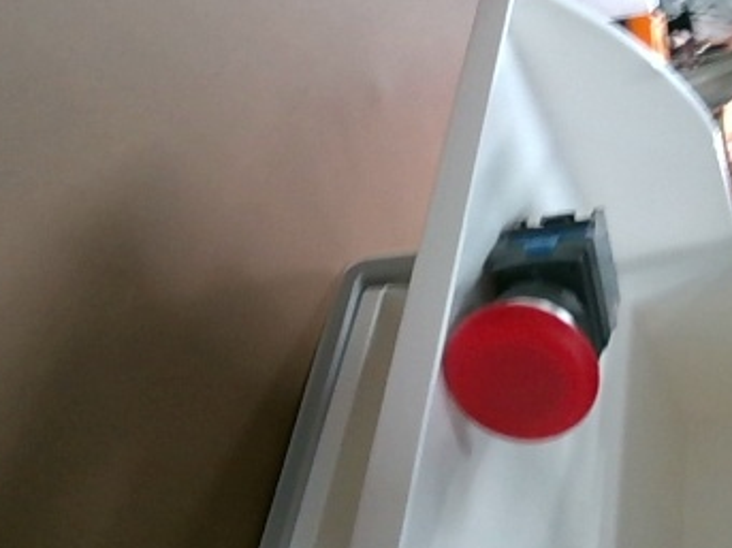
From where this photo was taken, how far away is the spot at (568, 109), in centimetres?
28.4 centimetres

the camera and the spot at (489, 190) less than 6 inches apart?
no

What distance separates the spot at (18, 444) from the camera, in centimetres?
27.7 centimetres

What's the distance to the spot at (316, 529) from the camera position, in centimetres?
37.4 centimetres

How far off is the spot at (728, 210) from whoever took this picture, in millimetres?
334 millimetres

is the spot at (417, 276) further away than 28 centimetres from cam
no

